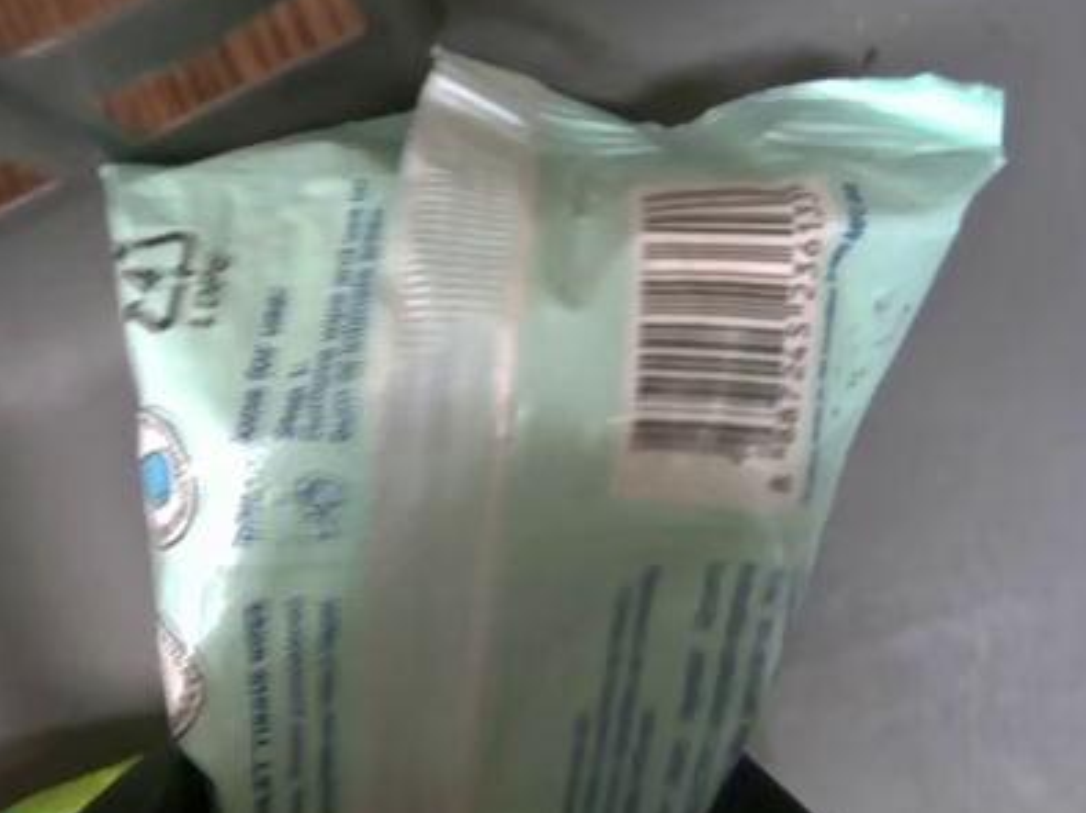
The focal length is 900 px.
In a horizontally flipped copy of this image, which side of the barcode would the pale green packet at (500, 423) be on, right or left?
right
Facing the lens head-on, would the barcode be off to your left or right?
left
